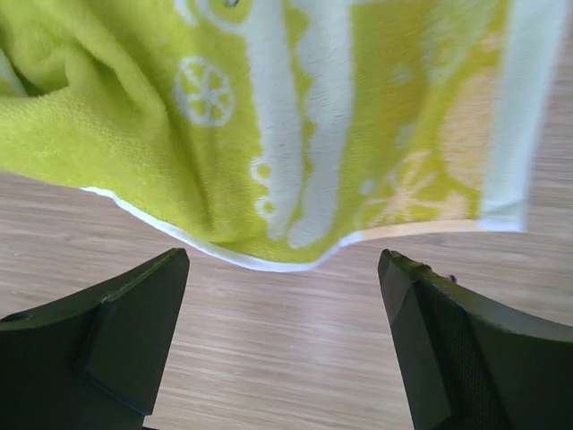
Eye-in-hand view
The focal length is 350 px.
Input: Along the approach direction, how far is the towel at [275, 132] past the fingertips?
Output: Approx. 5.9 centimetres.
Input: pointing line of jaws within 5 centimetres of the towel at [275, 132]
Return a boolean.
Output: True
